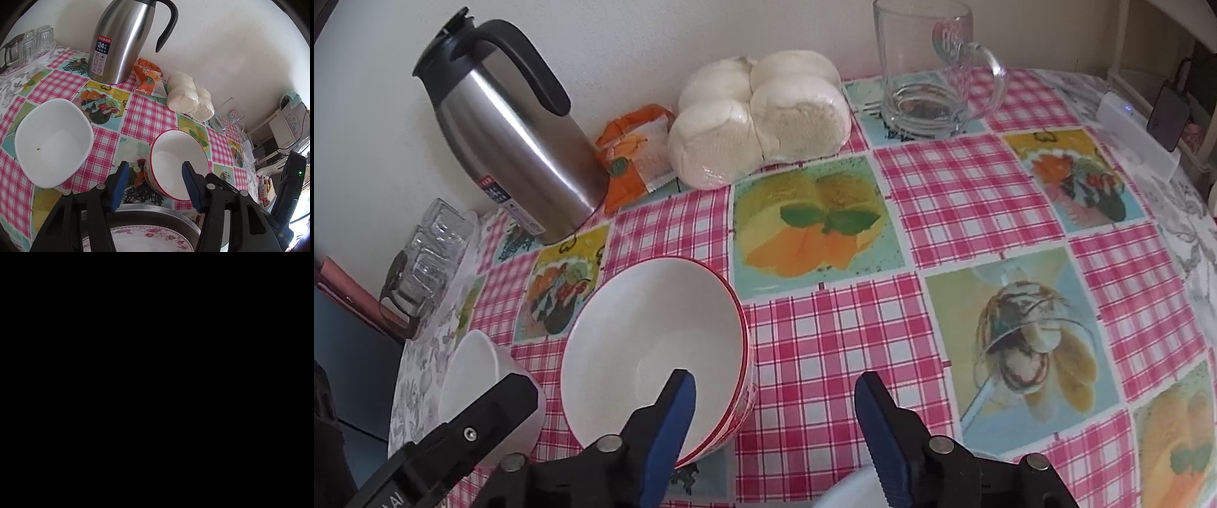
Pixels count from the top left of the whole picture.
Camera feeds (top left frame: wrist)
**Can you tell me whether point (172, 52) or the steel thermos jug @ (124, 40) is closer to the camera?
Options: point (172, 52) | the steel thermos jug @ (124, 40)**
the steel thermos jug @ (124, 40)

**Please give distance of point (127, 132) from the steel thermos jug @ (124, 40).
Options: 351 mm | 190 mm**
190 mm

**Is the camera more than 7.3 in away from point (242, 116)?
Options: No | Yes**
Yes

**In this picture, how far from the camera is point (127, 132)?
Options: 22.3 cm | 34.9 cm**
22.3 cm

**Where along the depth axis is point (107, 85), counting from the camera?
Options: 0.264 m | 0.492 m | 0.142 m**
0.264 m

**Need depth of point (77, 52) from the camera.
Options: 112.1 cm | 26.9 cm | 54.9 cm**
26.9 cm

